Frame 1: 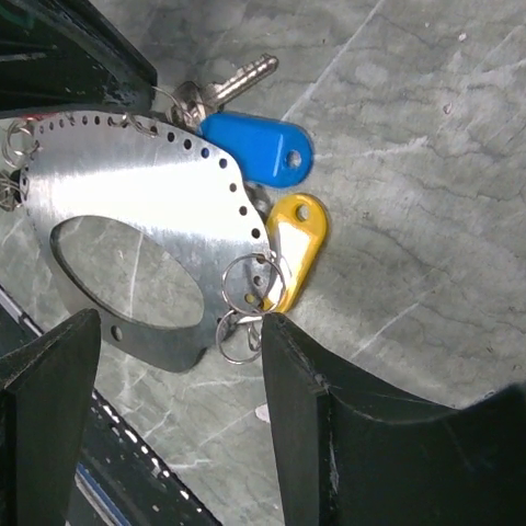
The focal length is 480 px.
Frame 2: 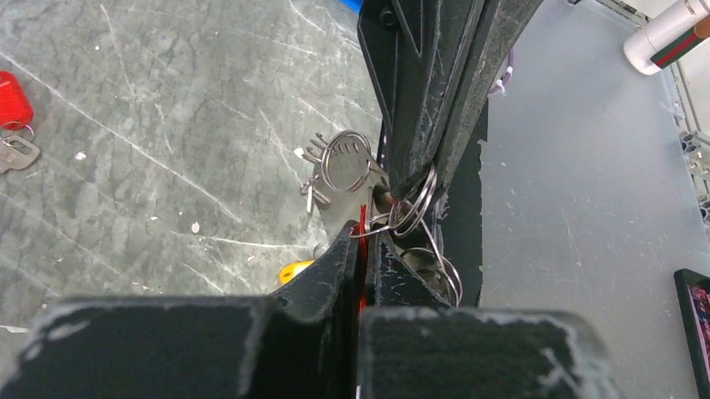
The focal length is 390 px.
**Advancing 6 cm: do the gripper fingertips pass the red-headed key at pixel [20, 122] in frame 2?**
no

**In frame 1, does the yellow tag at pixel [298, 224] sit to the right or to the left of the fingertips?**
right

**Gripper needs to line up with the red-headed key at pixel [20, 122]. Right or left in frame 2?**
left

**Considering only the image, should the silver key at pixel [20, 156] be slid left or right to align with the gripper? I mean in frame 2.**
right

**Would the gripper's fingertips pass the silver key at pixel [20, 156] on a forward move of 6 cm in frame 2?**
no

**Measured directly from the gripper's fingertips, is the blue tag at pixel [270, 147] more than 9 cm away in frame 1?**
no

